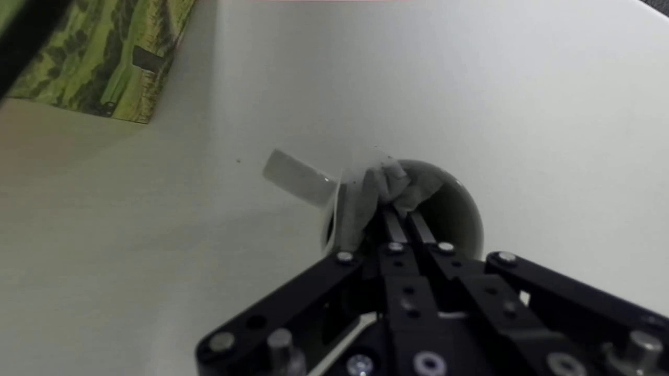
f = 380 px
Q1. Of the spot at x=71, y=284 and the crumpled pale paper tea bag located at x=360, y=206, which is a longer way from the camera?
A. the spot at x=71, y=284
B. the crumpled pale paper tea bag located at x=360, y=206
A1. A. the spot at x=71, y=284

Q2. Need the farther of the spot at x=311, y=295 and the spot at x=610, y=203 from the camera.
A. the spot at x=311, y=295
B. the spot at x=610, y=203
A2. B. the spot at x=610, y=203

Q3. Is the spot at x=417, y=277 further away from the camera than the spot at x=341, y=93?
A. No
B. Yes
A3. A. No

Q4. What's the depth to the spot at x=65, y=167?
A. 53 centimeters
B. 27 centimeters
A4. B. 27 centimeters

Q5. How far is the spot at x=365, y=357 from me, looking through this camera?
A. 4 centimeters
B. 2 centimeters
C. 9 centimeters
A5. C. 9 centimeters

